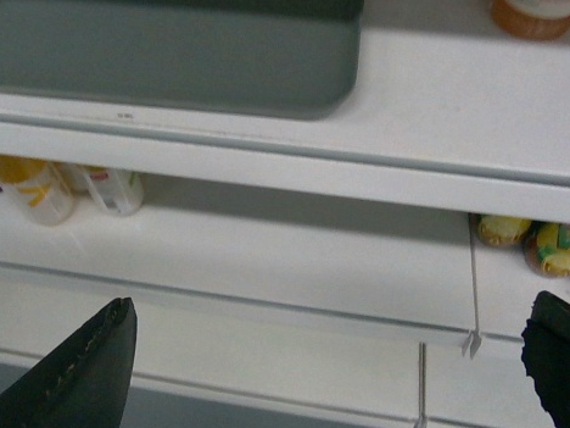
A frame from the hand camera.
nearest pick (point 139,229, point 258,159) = point 258,159
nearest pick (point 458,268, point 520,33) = point 520,33
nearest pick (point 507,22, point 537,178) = point 537,178
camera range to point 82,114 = 0.35 meters
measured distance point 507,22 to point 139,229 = 0.48 meters
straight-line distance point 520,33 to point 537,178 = 0.14 meters
